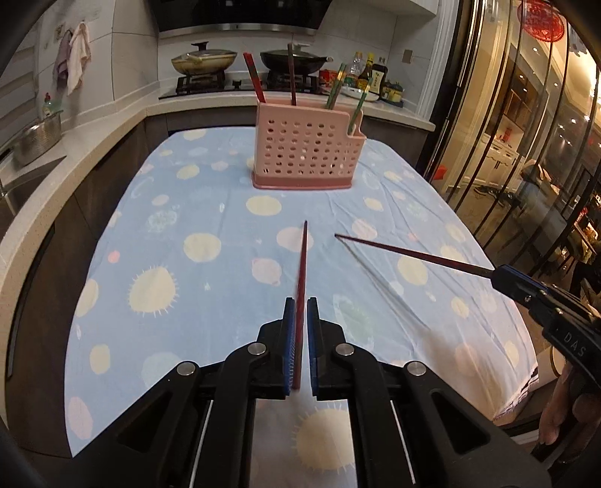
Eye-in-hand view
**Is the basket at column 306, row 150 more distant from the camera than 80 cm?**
nope

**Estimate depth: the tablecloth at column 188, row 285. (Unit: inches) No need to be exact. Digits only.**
9

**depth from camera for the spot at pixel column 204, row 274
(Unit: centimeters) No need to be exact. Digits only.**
25

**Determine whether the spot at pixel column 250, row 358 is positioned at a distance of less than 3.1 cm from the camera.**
nope

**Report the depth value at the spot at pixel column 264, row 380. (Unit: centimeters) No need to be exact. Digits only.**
7

